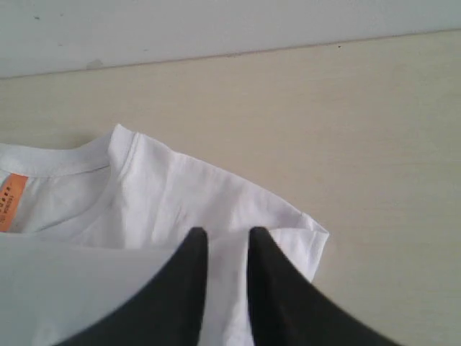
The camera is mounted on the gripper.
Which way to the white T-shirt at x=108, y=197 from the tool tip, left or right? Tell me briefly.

Left, no doubt.

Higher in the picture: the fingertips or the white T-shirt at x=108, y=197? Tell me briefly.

In the picture, the white T-shirt at x=108, y=197 appears higher than the fingertips.

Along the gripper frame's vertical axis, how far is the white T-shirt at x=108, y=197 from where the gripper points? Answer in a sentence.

Move the gripper 2.0 inches down.

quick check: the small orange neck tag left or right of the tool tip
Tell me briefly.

Confirmed: left.

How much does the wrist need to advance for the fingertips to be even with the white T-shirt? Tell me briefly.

5.5 inches or so.

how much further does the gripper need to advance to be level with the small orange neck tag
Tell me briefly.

Around 6.7 inches forward.

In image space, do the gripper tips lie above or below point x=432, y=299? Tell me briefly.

In the photo, the gripper tips are above point x=432, y=299.

